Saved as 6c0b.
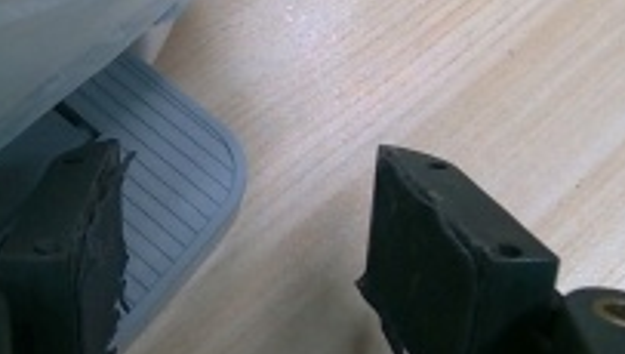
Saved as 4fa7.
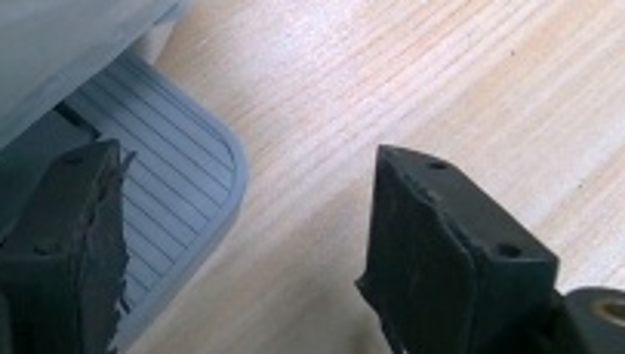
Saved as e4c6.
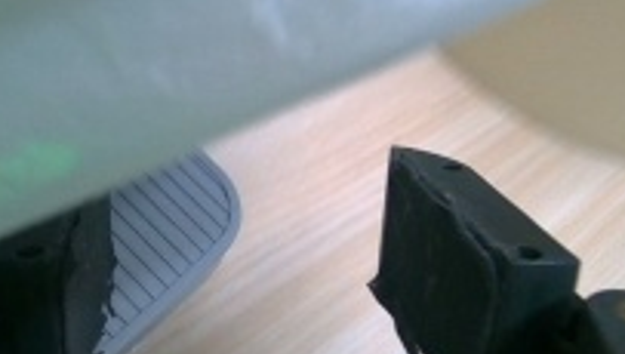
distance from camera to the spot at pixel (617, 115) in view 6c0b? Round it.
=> 0.16 m
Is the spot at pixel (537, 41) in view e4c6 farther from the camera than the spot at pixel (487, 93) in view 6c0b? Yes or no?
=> yes
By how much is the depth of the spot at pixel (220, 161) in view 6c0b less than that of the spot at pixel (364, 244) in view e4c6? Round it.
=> 0.04 m
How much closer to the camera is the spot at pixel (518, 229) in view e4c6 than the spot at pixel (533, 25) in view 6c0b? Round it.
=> 0.08 m
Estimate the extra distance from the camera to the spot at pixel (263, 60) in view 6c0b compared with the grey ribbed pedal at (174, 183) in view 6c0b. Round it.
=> 0.03 m
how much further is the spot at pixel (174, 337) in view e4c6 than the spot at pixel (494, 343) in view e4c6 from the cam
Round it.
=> 0.07 m
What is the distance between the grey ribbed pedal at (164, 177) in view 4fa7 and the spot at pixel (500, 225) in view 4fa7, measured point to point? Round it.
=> 0.07 m
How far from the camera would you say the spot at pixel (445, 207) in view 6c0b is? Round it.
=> 0.08 m
